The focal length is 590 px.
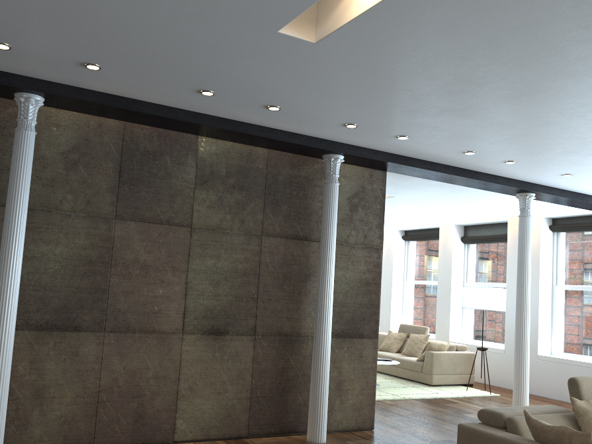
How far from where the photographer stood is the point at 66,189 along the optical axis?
5.04 m

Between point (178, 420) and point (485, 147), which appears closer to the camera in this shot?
point (178, 420)

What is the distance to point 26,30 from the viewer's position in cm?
369

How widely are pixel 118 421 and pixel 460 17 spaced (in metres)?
4.23

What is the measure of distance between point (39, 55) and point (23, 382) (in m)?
2.61

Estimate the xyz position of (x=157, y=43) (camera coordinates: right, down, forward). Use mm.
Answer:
(-895, -1150, 3771)

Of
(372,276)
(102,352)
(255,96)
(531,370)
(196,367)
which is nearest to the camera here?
(255,96)

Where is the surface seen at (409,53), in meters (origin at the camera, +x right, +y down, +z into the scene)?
(0.71, -1.05, 3.70)

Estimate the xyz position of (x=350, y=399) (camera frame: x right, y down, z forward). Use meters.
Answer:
(0.59, 1.92, 6.34)

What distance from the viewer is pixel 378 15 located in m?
3.22

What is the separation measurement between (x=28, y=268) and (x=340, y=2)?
332 cm

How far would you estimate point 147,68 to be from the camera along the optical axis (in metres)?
4.23

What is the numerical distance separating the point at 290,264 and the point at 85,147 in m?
2.31

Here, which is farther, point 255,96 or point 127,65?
point 255,96

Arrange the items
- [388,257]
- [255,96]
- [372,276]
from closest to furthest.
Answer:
1. [255,96]
2. [372,276]
3. [388,257]

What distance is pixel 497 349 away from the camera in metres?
10.6

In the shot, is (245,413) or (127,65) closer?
(127,65)

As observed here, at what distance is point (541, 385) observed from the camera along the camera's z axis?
972 centimetres

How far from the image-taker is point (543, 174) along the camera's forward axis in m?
6.86

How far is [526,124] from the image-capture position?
16.4 feet

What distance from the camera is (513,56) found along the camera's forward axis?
3.65m

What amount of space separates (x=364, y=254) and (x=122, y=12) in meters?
3.98

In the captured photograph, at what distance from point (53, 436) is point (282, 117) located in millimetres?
3354
